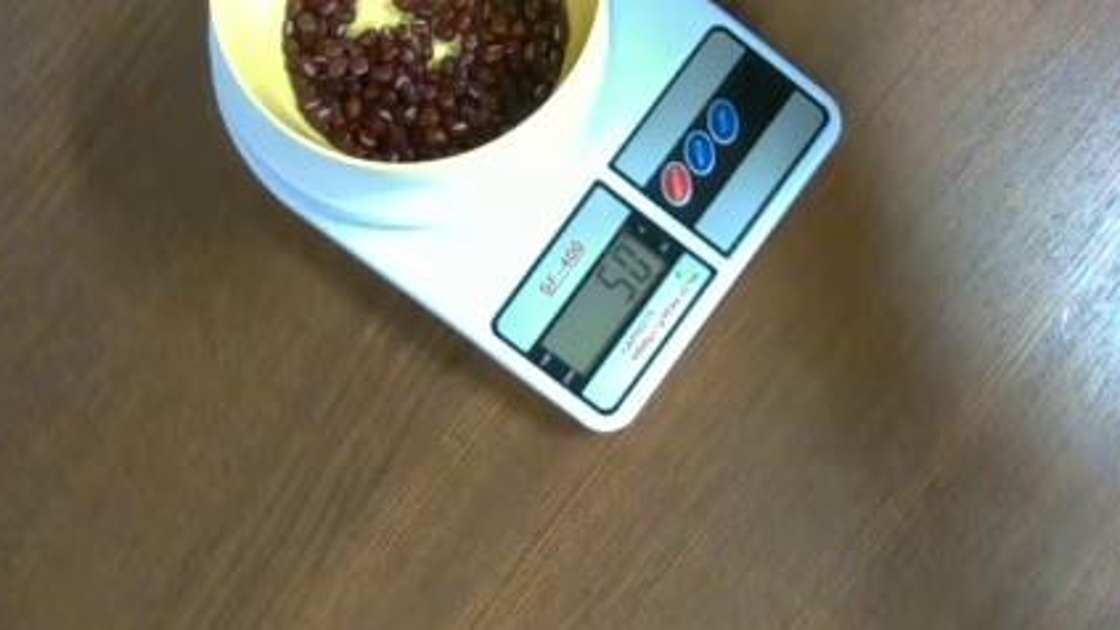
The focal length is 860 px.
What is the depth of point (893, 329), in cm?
32.7
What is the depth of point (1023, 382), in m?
0.324
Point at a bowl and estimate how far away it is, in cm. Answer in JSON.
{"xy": [289, 141], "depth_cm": 25.6}
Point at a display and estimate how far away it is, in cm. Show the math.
Location: (612, 292)
Opposite edges: (563, 358), (647, 246)
Apparent span = √((647 − 563)² + (358 − 246)²) = 140 px
True span ≈ 5.1 cm
Distance from the camera = focal length × true span ÷ apparent span = 860 × 5.1 ÷ 140 = 31.3 cm
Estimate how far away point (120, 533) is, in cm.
33.2
